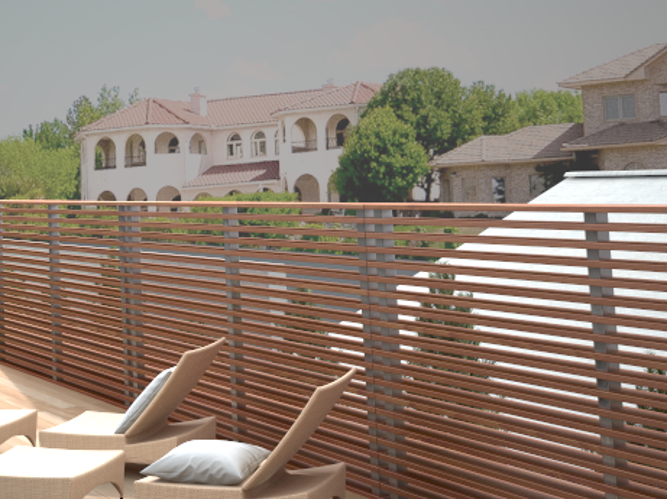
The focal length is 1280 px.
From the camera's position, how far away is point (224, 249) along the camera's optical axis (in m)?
9.44

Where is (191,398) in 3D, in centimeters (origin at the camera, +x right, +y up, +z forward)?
(-109, -112, 998)

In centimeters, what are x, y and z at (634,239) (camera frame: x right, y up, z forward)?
(352, 16, 1577)

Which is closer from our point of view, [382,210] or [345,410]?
[382,210]

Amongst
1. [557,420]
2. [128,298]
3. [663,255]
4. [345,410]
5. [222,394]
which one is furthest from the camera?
[663,255]

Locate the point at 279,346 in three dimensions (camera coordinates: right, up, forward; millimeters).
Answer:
(-367, -635, 8805)

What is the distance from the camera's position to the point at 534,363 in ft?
22.0

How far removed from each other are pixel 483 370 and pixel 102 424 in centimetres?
317

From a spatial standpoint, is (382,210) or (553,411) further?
(382,210)

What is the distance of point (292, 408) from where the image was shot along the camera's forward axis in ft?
29.2

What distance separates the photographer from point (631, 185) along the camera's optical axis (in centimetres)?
1758

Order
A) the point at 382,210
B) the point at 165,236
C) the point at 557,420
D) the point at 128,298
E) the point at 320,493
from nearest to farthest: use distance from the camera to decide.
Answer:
the point at 557,420, the point at 320,493, the point at 382,210, the point at 165,236, the point at 128,298

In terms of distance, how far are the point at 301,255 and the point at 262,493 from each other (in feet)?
6.00

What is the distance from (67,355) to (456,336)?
6.08 metres

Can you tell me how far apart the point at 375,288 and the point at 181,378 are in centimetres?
151

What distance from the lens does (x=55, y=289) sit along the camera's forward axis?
40.9 feet

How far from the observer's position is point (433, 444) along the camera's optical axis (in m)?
7.72

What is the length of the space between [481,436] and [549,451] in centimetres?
51

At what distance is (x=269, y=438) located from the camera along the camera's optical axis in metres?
9.23

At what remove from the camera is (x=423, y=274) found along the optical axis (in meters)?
17.4

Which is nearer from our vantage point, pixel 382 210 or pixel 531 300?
pixel 382 210

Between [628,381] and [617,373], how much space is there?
10 centimetres

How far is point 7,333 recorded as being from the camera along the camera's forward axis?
1359cm
